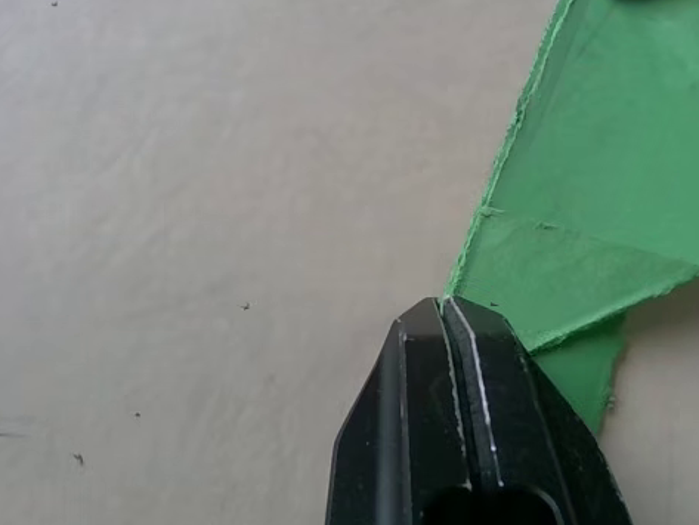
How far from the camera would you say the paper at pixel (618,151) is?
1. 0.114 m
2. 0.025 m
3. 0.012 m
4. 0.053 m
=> 1.
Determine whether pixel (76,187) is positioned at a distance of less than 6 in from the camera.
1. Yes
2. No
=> 1.
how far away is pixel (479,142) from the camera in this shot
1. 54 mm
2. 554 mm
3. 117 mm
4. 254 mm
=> 3.
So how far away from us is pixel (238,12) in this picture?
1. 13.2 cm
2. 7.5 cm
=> 1.
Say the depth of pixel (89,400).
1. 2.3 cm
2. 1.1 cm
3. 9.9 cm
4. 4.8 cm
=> 3.
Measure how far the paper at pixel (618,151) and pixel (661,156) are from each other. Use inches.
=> 0.3 in
